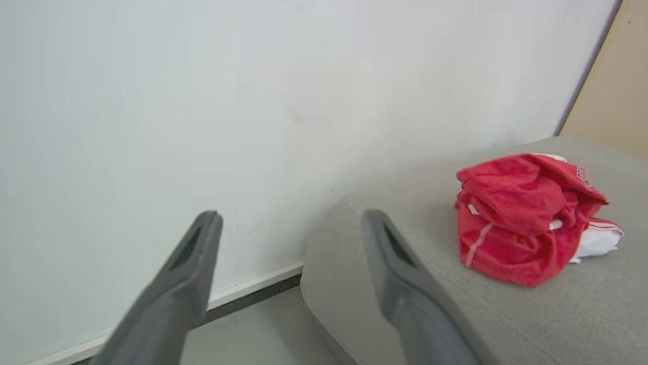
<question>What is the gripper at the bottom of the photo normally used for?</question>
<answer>It is used for grasping and picking up objects.</answer>
<question>Estimate the camera's range to the clothing at (515, 228). I need it in centimetres.</question>
<answer>43.7 centimeters</answer>
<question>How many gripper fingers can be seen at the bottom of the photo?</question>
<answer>Two fingers</answer>
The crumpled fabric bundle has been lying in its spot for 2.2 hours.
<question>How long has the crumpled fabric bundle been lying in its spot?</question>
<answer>2.2 hours</answer>
<question>Would the seat at (610, 341) be more than 57 centimeters from the camera in this shot?</question>
<answer>no</answer>
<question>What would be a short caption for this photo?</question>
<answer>Crumpled red fabric on a grey surface</answer>
